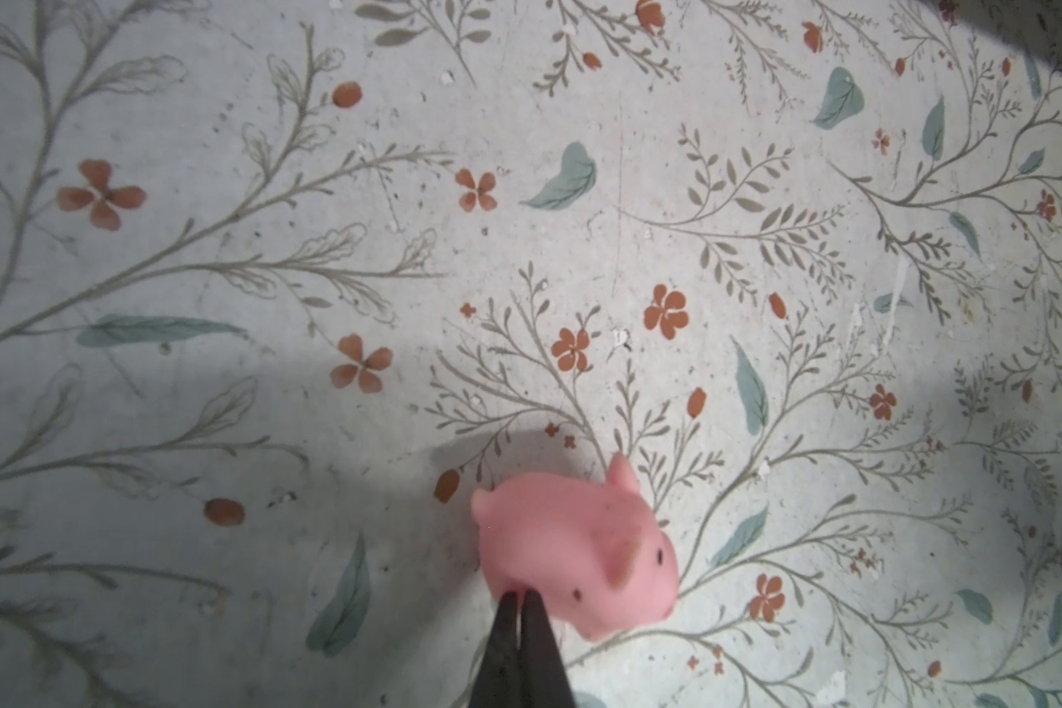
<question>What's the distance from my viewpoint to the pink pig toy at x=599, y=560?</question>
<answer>8.9 centimetres</answer>
